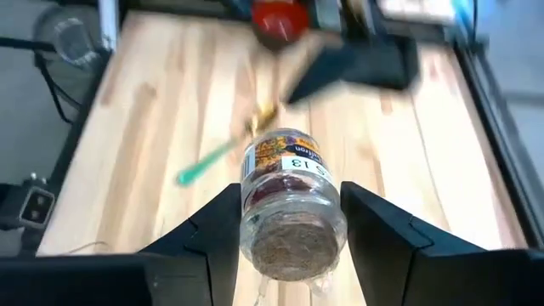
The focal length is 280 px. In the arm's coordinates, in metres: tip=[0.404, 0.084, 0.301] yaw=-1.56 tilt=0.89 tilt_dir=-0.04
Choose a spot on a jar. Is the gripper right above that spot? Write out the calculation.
Jar: pixel (288, 204)
Where the gripper would land: (297, 198)
Error right in the picture ≈ -0.006 m
Error up in the picture ≈ -0.008 m
Picture right, in the arm's axes = (cos(yaw), sin(yaw)) = (cos(-1.56), sin(-1.56)) = (0.011, -1.000)
Picture up, in the arm's axes = (-sin(yaw), cos(yaw)) = (1.000, 0.011)
Move = error right * picture right + error up * picture up = -0.006 * (0.011, -1.000) + (-0.008) * (1.000, 0.011) = (-0.008, 0.006) m
Goal = tip + move = (0.404, 0.084) + (-0.008, 0.006) = (0.396, 0.090) m
Length of the move = sqrt((-0.008)^2 + 0.006^2) = 0.010 m
Lined up (within 0.02 m)? 0.010 < 0.02, so yes
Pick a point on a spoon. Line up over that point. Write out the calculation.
Spoon: pixel (223, 150)
Where the gripper would land: (297, 198)
Error right in the picture ≈ -0.072 m
Error up in the picture ≈ 0.190 m
Picture right, in the arm's axes = (cos(yaw), sin(yaw)) = (cos(-1.56), sin(-1.56)) = (0.011, -1.000)
Picture up, in the arm's axes = (-sin(yaw), cos(yaw)) = (1.000, 0.011)
Move = error right * picture right + error up * picture up = -0.072 * (0.011, -1.000) + 0.190 * (1.000, 0.011) = (0.189, 0.074) m
Goal = tip + move = (0.404, 0.084) + (0.189, 0.074) = (0.593, 0.158) m
Length of the move = sqrt(0.189^2 + 0.074^2) = 0.203 m
Lined up already (within 0.02 m)? 0.203 >= 0.02, so no
